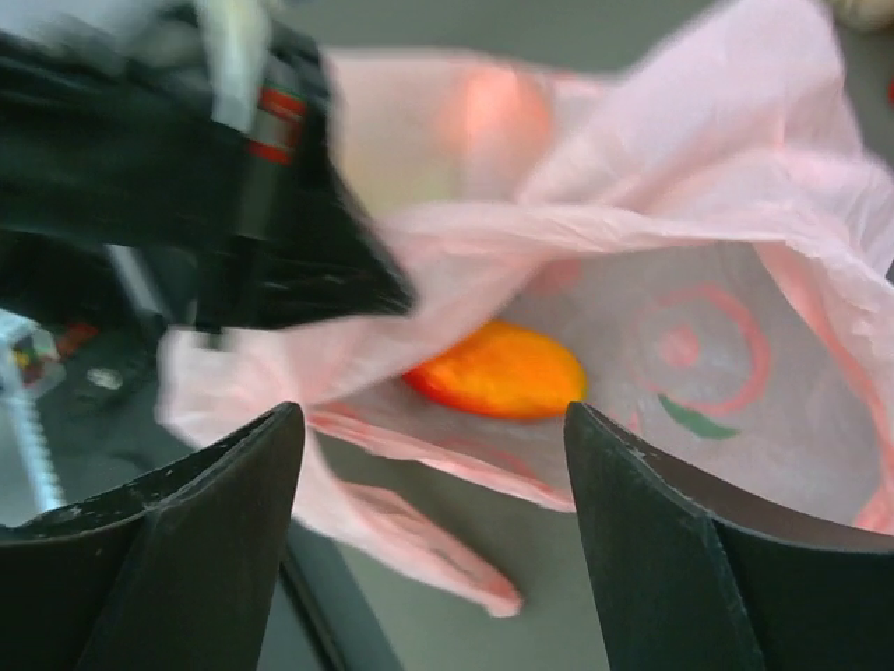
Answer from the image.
How far does the fruit sit from the gripper fingertips? Answer in centimeters. Reply in plain English.
The fruit is 14.4 cm away.
